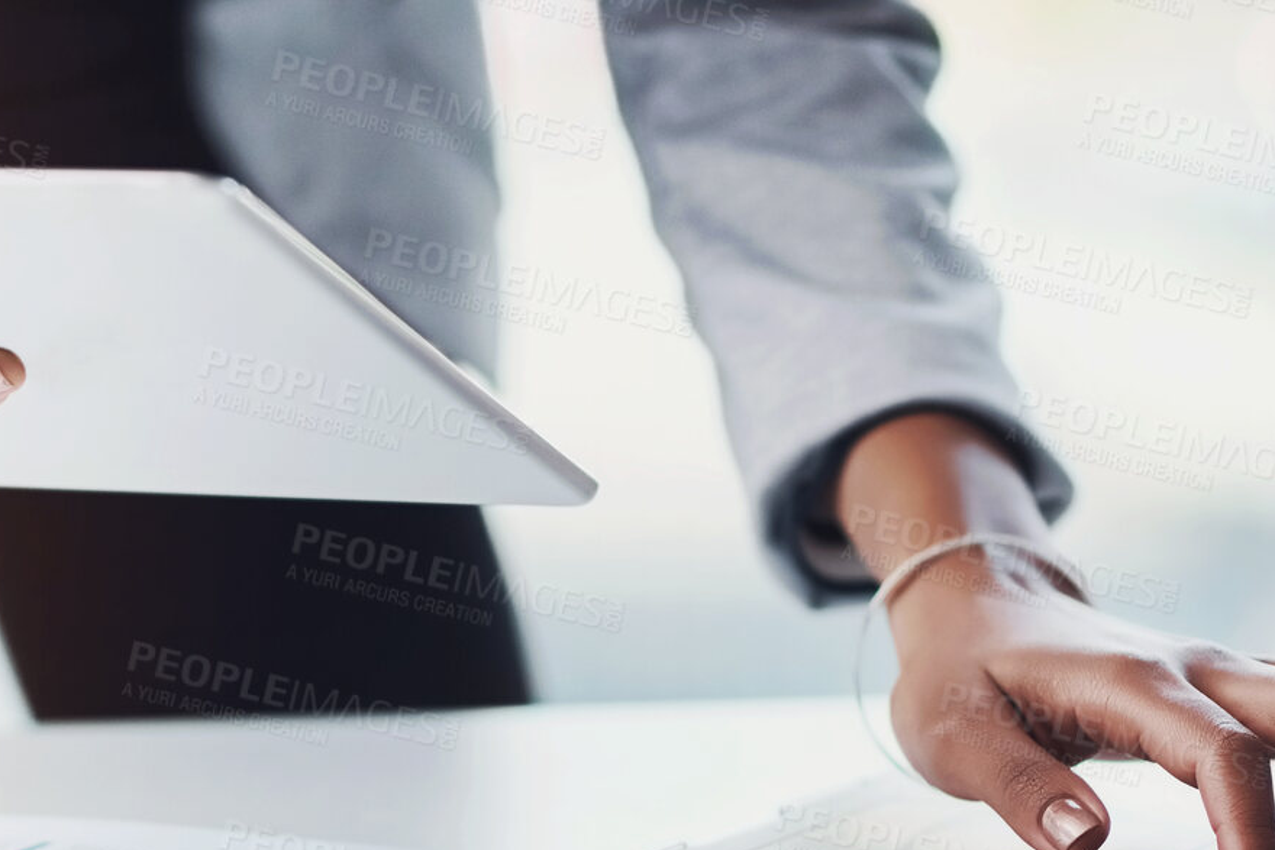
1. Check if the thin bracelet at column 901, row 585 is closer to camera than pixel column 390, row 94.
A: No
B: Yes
B
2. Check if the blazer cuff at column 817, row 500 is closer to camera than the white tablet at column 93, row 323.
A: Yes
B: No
B
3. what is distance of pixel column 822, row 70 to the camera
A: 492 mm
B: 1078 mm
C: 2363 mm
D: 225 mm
B
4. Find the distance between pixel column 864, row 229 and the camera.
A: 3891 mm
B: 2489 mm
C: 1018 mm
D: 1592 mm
C
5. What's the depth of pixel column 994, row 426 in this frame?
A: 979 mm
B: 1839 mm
A
